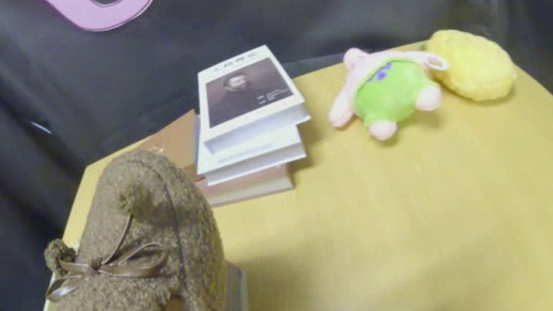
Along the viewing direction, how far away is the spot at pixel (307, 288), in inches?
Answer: It's roughly 13.8 inches from the lens.
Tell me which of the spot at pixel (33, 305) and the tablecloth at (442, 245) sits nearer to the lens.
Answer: Looks like the tablecloth at (442, 245).
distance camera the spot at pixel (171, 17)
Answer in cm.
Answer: It's roughly 69.9 centimetres from the lens.
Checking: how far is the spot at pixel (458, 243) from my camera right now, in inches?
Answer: Somewhere near 12.9 inches.
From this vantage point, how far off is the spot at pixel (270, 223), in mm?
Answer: About 435 millimetres from the camera.
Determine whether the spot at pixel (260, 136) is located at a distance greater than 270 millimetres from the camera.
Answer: yes
